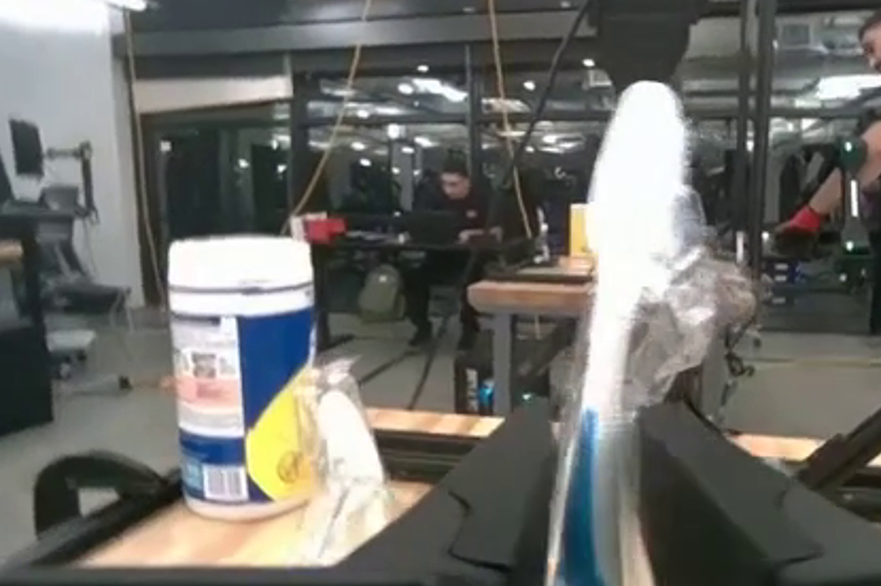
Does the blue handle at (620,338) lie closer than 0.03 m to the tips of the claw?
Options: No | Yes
Yes
